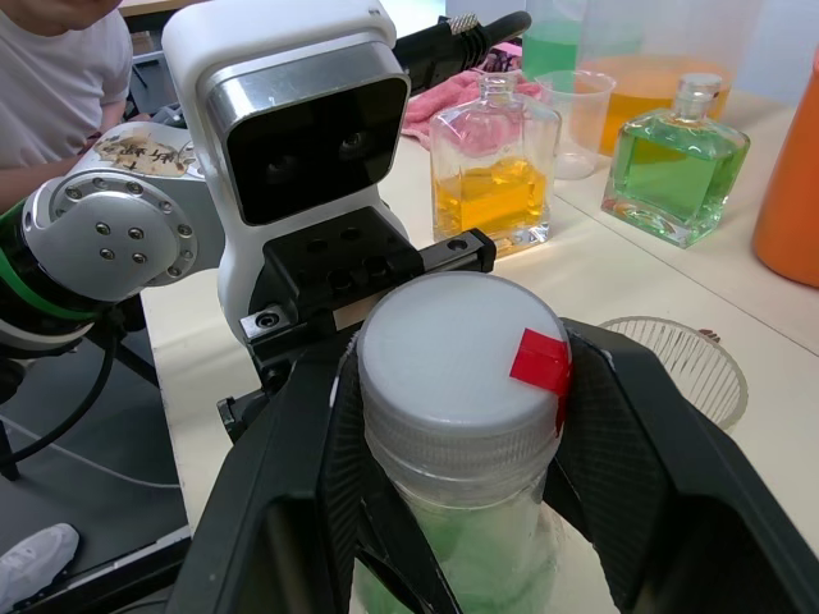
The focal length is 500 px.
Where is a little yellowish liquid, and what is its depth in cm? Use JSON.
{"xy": [499, 198], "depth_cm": 39.8}
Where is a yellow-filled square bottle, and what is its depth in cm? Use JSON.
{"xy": [493, 141], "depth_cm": 37.9}
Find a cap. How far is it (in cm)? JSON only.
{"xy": [462, 434], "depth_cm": 7.7}
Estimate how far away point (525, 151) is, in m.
0.384
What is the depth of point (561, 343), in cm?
8.4
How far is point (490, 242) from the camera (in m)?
0.146
